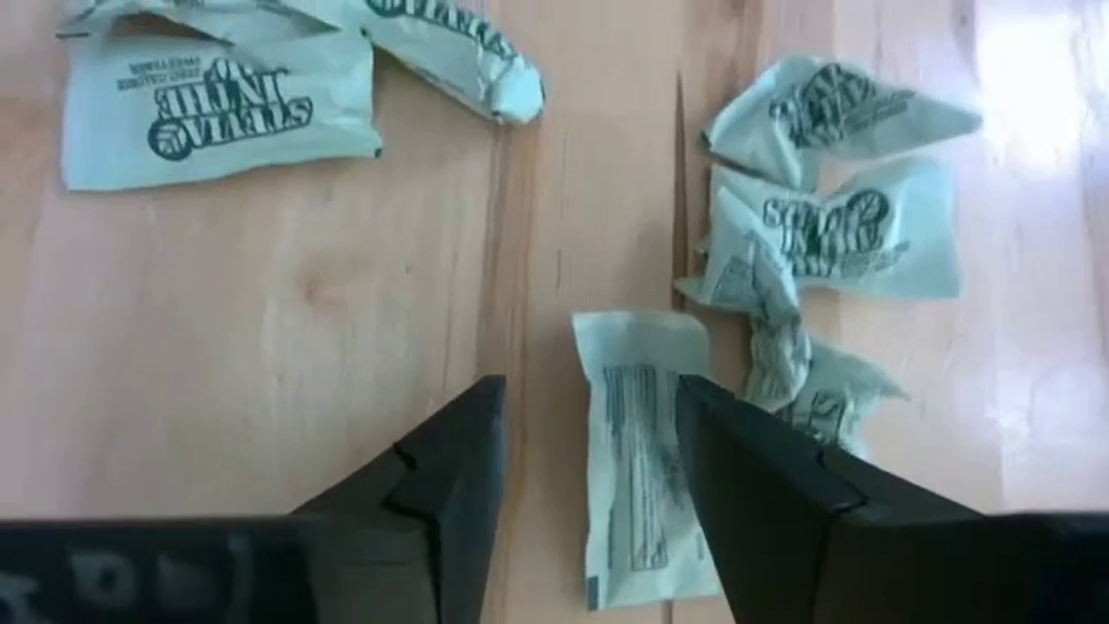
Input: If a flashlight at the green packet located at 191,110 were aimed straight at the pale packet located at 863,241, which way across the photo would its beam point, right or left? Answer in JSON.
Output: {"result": "right"}
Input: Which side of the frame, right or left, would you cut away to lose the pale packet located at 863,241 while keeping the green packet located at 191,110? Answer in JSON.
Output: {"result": "right"}
